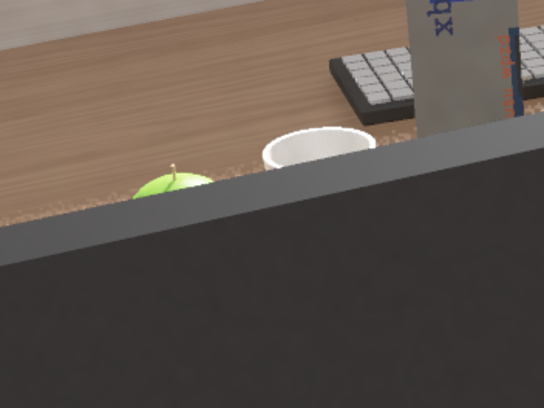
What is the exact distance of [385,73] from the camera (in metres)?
1.480

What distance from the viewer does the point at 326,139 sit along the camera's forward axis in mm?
1119

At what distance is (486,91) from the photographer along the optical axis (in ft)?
2.804

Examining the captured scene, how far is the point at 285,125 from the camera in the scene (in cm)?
144.3

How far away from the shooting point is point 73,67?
1627 mm

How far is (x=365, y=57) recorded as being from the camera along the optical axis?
1.524m

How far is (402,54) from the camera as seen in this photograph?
1.517 m
